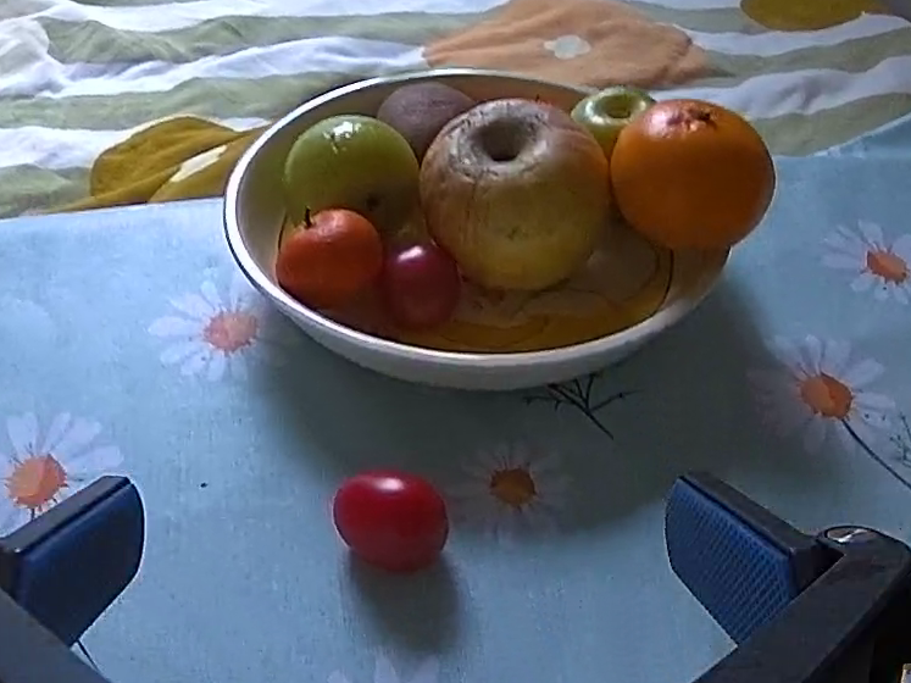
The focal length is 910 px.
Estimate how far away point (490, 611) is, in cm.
25.3
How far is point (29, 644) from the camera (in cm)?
7.6
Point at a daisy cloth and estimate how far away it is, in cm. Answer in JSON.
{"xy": [200, 412], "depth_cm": 31.4}
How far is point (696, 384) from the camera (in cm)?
32.1
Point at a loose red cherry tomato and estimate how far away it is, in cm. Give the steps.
Position in the image: (392, 518)
Edge pixels: (334, 522), (449, 522)
Size in the image = 449 - 334 = 115 px
True size: about 3.3 cm
Depth = focal length * true size / size in the image = 910 * 3.3 / 115 = 26.1 cm
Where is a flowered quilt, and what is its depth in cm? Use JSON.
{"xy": [54, 46], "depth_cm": 94.4}
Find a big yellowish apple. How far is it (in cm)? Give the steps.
Position in the image: (514, 193)
Edge pixels: (515, 100), (515, 292)
Size in the image = 292 - 100 = 192 px
True size: about 7.2 cm
Depth = focal length * true size / size in the image = 910 * 7.2 / 192 = 34.1 cm
